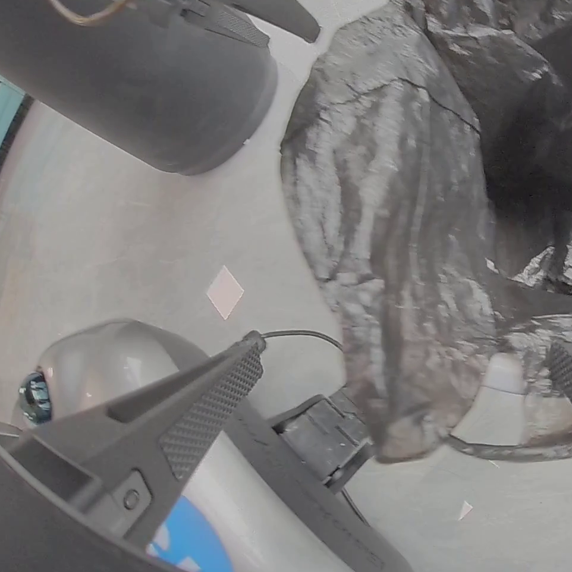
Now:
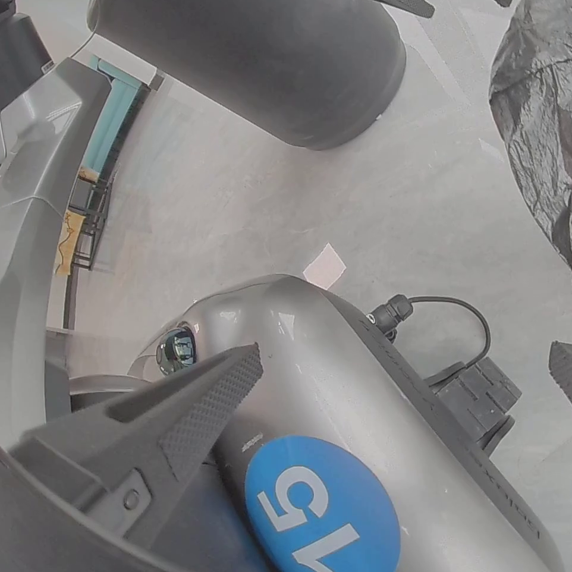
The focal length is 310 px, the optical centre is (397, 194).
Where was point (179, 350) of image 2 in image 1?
[36, 395]
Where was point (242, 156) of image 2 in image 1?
[118, 178]
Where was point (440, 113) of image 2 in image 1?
hidden
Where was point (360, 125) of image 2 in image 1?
[227, 150]
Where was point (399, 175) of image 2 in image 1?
[262, 203]
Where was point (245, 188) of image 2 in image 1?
[120, 213]
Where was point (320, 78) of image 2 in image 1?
[181, 104]
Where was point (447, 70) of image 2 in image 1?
hidden
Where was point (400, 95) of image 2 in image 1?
[268, 119]
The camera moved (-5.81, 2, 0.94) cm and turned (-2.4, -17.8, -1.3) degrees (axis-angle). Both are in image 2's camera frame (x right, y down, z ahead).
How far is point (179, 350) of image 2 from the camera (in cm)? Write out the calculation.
Same point in image 1: (36, 395)
Lens distortion: too large to triangulate
Estimated depth ≈ 18.2 cm
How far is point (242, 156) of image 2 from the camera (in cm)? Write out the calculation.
Same point in image 1: (118, 178)
Lens distortion: too large to triangulate
Estimated depth ≈ 78.4 cm
